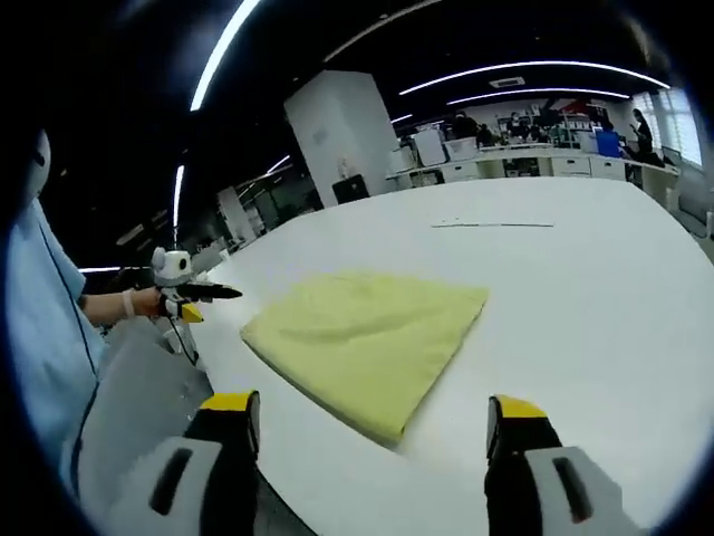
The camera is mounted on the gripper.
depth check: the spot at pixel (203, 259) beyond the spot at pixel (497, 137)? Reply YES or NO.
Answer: NO
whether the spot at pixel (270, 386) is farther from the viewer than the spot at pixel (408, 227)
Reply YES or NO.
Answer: NO
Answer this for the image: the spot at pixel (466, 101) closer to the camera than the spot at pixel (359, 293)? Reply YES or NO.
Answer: NO
